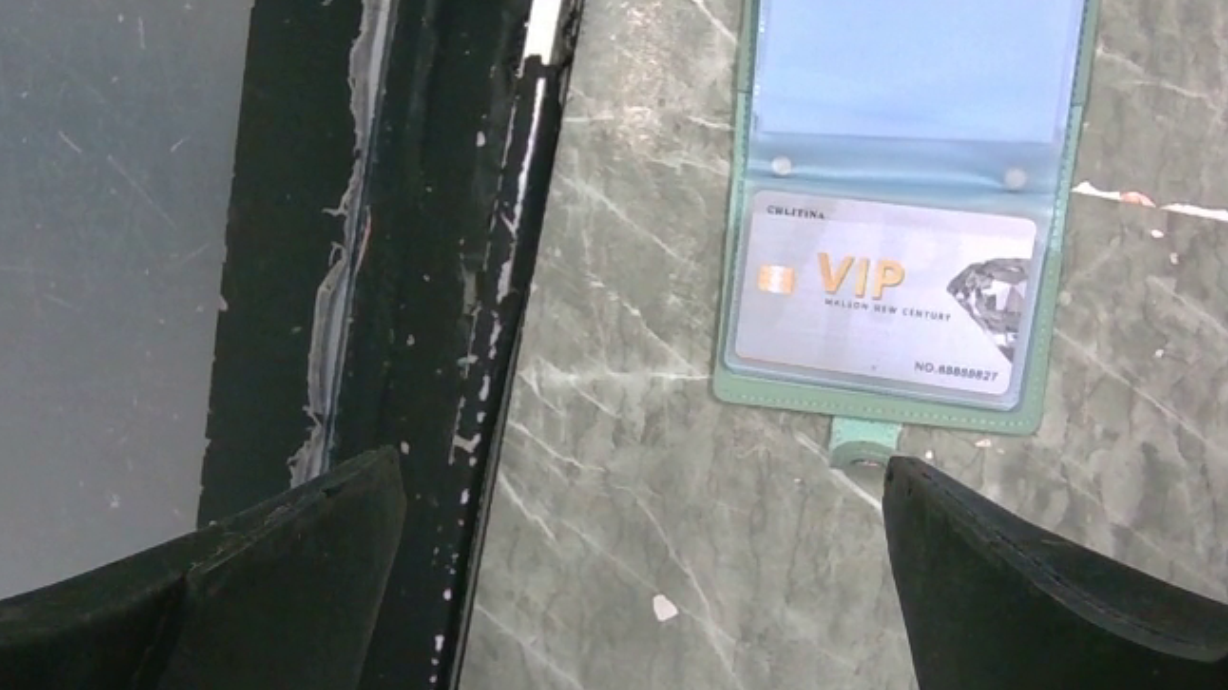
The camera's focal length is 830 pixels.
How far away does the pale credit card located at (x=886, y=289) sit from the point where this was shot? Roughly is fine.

26 cm.

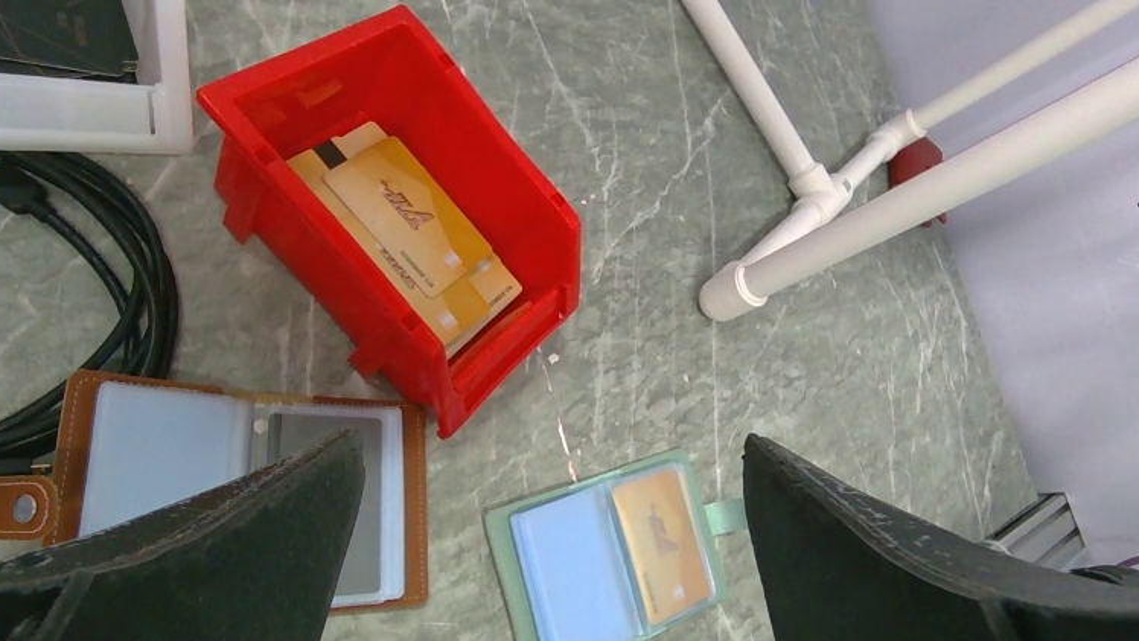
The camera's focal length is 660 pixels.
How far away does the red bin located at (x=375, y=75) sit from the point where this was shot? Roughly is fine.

34 cm.

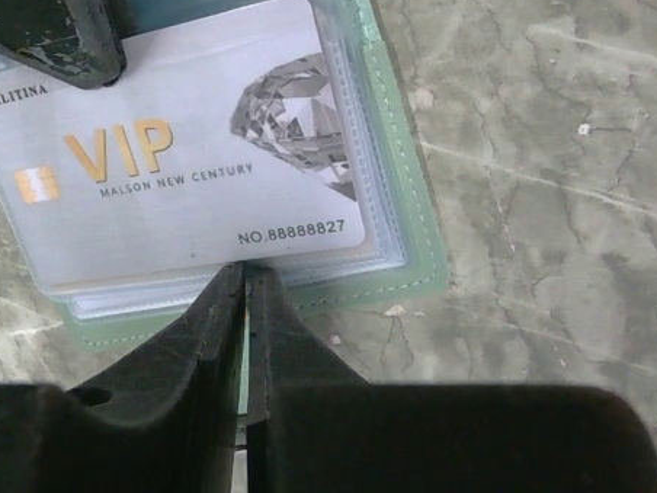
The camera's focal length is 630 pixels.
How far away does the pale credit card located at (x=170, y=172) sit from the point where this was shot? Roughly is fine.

15 cm.

